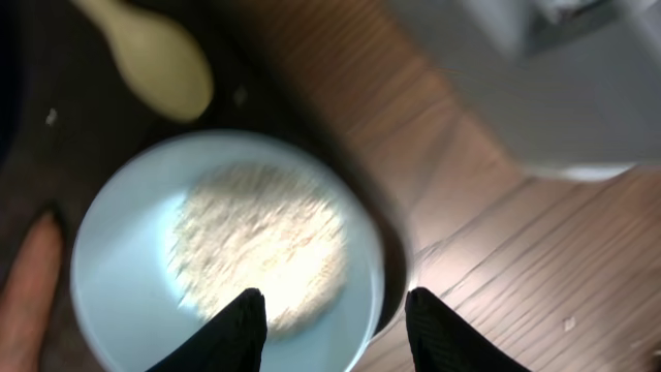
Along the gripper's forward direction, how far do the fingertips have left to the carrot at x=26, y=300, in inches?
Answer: About 2.2 in
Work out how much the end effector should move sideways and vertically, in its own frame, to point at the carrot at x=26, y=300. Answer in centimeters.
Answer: Left by 15.6 cm; down by 5.5 cm
